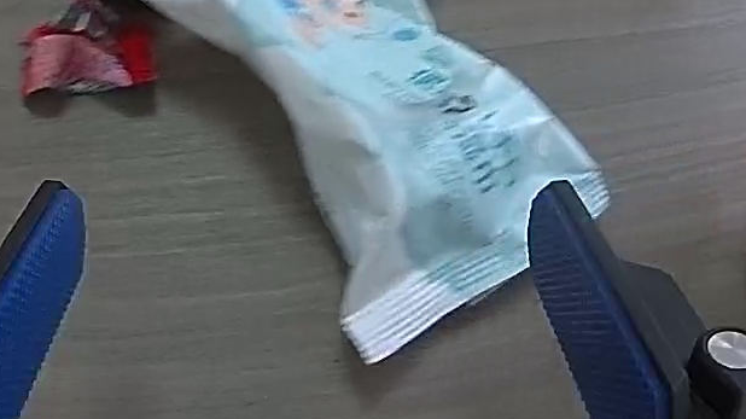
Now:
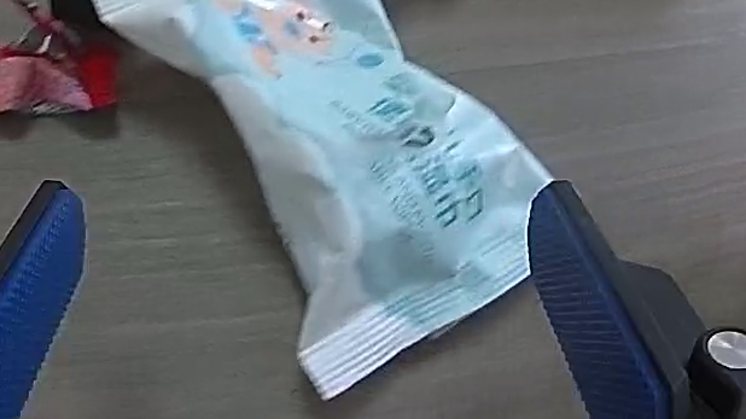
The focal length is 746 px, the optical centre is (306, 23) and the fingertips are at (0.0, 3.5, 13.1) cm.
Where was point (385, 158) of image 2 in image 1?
[426, 126]
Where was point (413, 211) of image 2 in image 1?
[453, 178]
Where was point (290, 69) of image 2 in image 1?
[330, 41]
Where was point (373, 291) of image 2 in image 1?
[415, 257]
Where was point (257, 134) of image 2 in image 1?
[301, 104]
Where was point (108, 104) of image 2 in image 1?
[147, 80]
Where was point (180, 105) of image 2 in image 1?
[216, 82]
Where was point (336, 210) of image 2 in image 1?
[379, 176]
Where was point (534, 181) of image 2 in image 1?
[563, 154]
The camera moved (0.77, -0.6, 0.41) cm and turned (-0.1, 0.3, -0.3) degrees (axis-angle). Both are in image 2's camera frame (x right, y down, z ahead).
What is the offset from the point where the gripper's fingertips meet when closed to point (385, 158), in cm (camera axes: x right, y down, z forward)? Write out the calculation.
In image 1: (426, 126)
Lens distortion: small
Without the rotation = (426, 126) rotated by (0.1, -0.3, 0.3) degrees = (421, 125)
Shift in x = 421 - 385 = 36 px
Pixels from centre = 421 - 306 = 115 px
Depth = (focal length × move right - pixels from centre × move ahead) / shift = (746 × 0.77 - 115 × 0.41) / 36 = (574.42 - 47.15) / 36 = 527.27 / 36 = 14.6 cm
Right of the camera = (x - centre x) × depth / focal length = (385 - 306) × 14.6 / 746 = 1.5 cm
Down from the camera = (y - centre y) × depth / focal length = (158 - 23) × 14.6 / 746 = 2.6 cm
From the fingertips = (right, down, depth) - fingertips = (1.5, 2.6, 14.6) - (0.0, 3.5, 13.1) = (1.5, -0.9, 1.5) cm
Between the fingers? no
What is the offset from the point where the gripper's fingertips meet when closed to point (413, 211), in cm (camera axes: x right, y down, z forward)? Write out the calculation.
In image 1: (453, 178)
Lens distortion: small
Without the rotation = (453, 178) rotated by (0.1, -0.3, 0.3) degrees = (448, 177)
Shift in x = 448 - 413 = 35 px
Pixels from centre = 448 - 306 = 142 px
Depth = (focal length × move right - pixels from centre × move ahead) / shift = (746 × 0.77 - 142 × 0.41) / 35 = (574.42 - 58.22) / 35 = 516.2 / 35 = 14.7 cm
Right of the camera = (x - centre x) × depth / focal length = (413 - 306) × 14.7 / 746 = 2.1 cm
Down from the camera = (y - centre y) × depth / focal length = (211 - 23) × 14.7 / 746 = 3.7 cm
From the fingertips = (right, down, depth) - fingertips = (2.1, 3.7, 14.7) - (0.0, 3.5, 13.1) = (2.1, 0.2, 1.6) cm
Between the fingers? maybe
